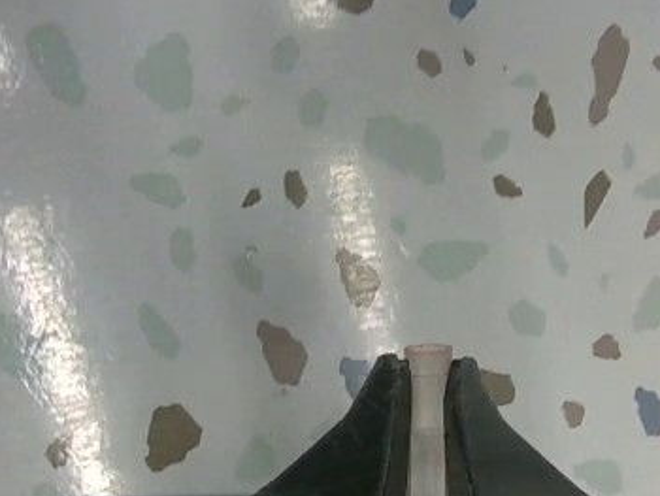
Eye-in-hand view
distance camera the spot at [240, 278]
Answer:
Around 0.21 m
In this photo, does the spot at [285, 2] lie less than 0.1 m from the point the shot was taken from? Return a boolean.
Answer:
False
